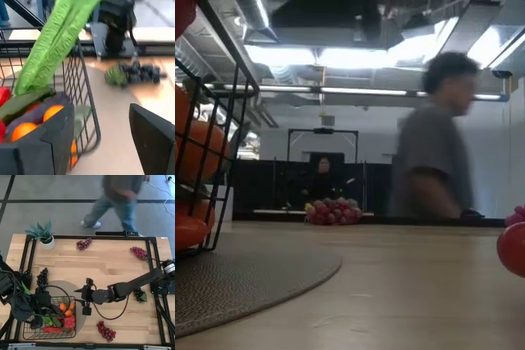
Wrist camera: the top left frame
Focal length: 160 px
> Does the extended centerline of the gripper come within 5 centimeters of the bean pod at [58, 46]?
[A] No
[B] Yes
A
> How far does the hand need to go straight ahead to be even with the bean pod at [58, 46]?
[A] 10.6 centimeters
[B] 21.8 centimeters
B
